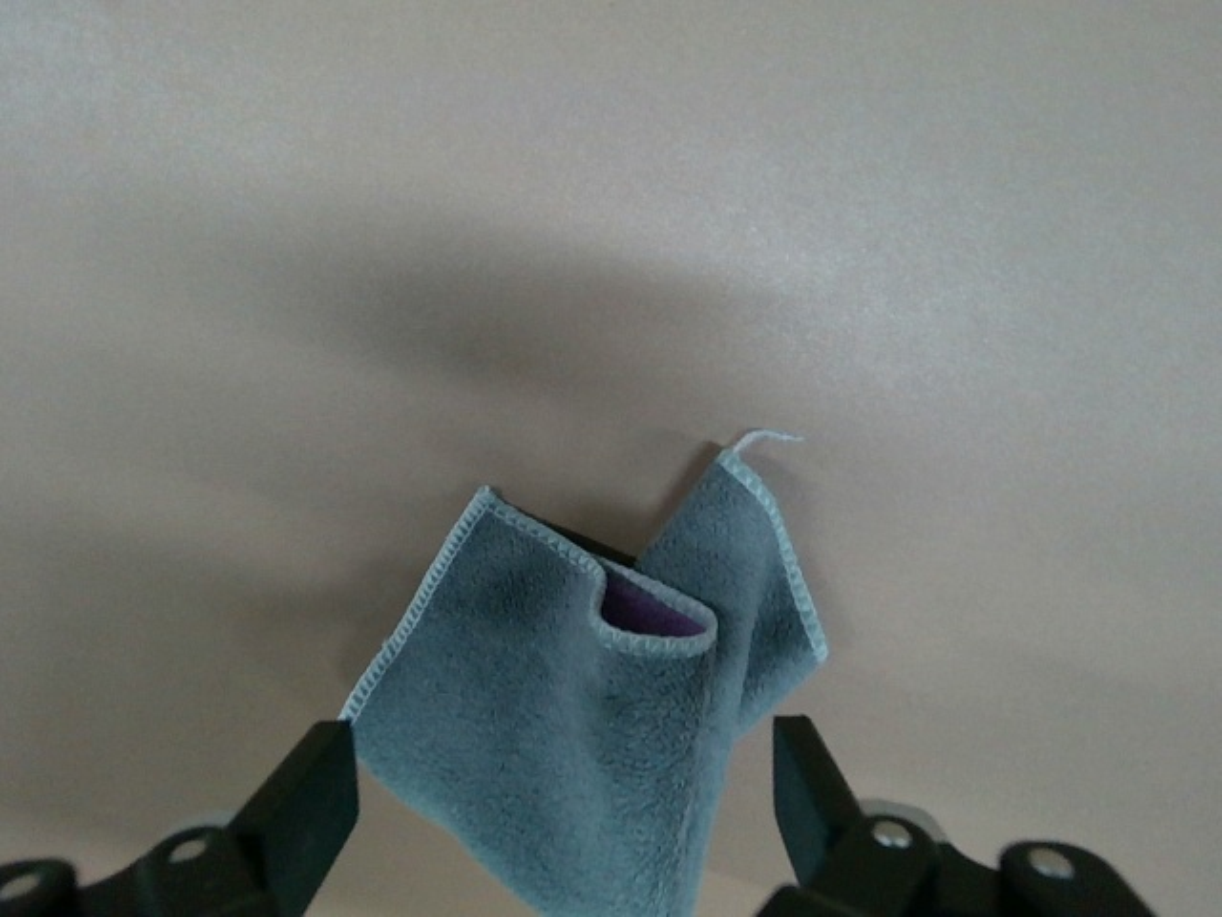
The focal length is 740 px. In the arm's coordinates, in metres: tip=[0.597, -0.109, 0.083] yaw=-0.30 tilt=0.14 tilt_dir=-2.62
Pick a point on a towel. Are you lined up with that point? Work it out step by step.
Towel: at (558, 698)
Going straight down, the gripper lands at: (588, 648)
Offset right in the picture ≈ -0.011 m
Offset up in the picture ≈ -0.022 m
Picture right, in the arm's axes = (cos(yaw), sin(yaw)) = (cos(-0.30), sin(-0.30)) = (0.955, -0.296)
Picture up, in the arm's axes = (-sin(yaw), cos(yaw)) = (0.296, 0.955)
Move = offset right × picture right + offset up × picture up = -0.011 × (0.955, -0.296) + (-0.022) × (0.296, 0.955) = (-0.017, -0.018) m
New position = tip + move = (0.597, -0.109) + (-0.017, -0.018) = (0.580, -0.127) m
Length of the move = √((-0.017)² + (-0.018)²) = 0.025 m
Lined up (within 0.02 m)? 0.025 ≥ 0.02, so no
